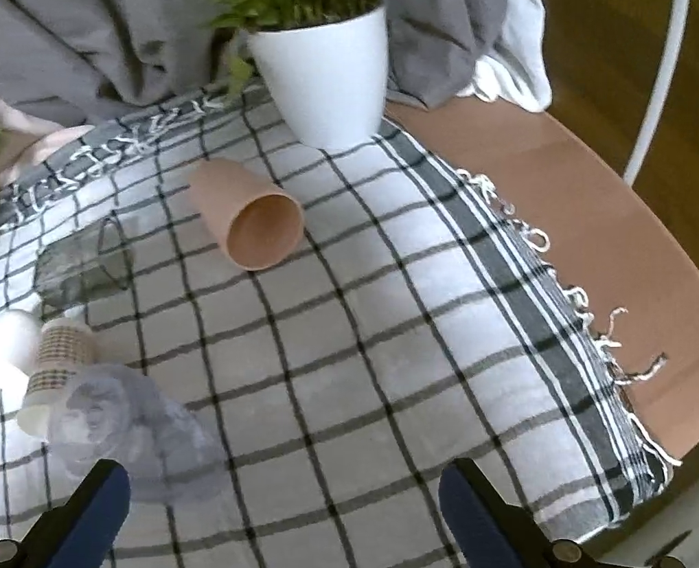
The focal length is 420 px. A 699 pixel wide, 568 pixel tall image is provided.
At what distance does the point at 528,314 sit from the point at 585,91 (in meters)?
0.301

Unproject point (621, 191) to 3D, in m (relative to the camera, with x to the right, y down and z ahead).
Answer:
(0.310, -0.114, 0.401)

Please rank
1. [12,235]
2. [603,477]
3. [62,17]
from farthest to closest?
[12,235] > [62,17] > [603,477]

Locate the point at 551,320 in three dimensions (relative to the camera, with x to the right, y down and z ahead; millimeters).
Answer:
(163, 24, 313)

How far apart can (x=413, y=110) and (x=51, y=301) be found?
471mm

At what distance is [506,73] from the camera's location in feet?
1.576

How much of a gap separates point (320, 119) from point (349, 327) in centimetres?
23.2

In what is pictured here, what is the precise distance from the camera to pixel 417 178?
41.3 cm

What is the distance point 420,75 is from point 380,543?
19.42 inches

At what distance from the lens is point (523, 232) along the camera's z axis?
361 mm

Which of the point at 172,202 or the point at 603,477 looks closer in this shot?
the point at 603,477

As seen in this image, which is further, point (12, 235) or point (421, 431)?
point (12, 235)

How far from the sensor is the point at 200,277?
37.4 cm

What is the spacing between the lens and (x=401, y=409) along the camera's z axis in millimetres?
286

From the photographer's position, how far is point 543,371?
29.0 centimetres

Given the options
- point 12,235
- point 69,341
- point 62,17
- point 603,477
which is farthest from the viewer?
point 12,235

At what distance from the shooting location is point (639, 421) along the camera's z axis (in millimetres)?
258

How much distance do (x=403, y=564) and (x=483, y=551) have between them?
189mm

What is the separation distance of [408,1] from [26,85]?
1.679 ft

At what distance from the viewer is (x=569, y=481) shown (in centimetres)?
24.2

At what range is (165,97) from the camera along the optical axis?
20.06 inches

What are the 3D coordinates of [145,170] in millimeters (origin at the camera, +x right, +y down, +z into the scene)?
(-255, -155, 487)
